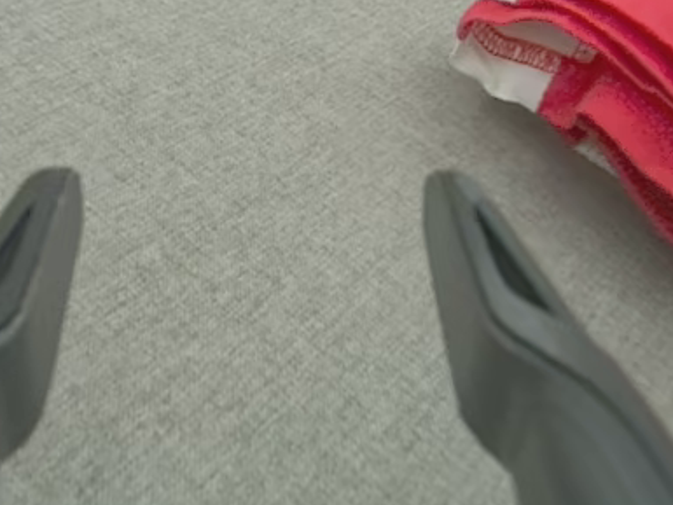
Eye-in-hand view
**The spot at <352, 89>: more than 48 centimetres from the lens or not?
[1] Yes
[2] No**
[2]

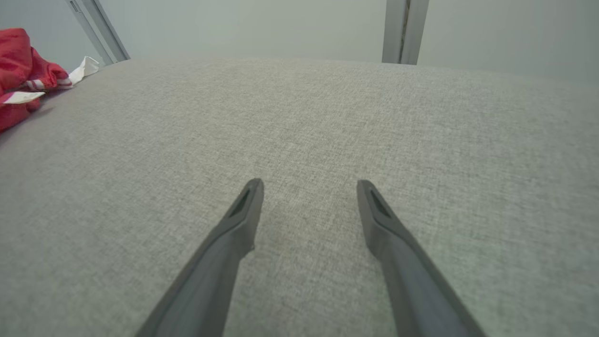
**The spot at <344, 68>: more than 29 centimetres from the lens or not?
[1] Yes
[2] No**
[2]

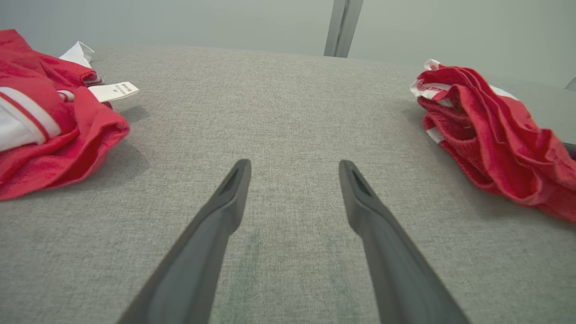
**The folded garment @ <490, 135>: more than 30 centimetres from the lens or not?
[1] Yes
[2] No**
[2]

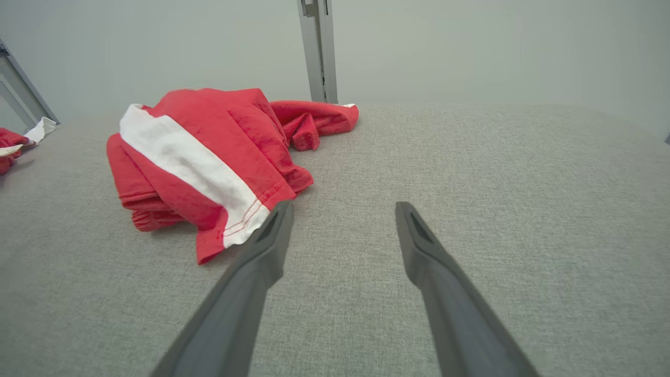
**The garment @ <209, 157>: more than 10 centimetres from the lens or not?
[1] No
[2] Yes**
[2]

